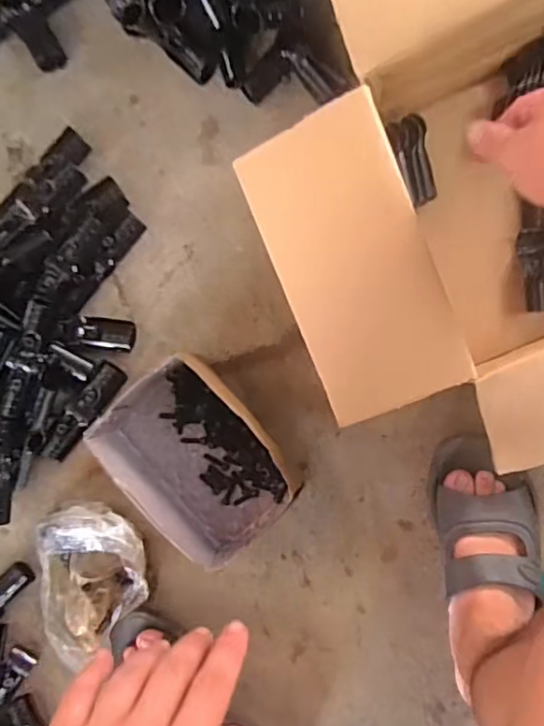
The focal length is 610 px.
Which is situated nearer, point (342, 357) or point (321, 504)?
point (342, 357)

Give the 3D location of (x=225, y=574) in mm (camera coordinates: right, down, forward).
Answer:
(-54, 262, 698)

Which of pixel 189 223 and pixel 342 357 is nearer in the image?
pixel 342 357

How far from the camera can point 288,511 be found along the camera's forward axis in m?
0.69

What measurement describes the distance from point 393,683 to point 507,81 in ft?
2.22

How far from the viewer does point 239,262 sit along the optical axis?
27.74 inches

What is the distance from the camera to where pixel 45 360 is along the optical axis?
0.68 meters

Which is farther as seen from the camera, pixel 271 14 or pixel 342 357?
pixel 271 14

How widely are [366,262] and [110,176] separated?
321 millimetres

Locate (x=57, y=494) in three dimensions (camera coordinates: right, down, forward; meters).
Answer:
(-0.255, 0.168, 0.724)

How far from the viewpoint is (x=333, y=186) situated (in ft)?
1.85

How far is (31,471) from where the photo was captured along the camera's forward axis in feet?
2.35

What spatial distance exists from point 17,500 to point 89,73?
48.7cm

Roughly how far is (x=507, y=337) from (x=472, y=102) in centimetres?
24.0

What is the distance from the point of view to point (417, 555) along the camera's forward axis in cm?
67.4

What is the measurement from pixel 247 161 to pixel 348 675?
1.882ft

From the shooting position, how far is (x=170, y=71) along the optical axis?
730 millimetres

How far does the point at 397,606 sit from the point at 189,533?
0.26m

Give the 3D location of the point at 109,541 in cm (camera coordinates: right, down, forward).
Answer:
(-18.0, 21.0, 66.8)

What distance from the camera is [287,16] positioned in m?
0.68

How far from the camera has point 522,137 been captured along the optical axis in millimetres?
461
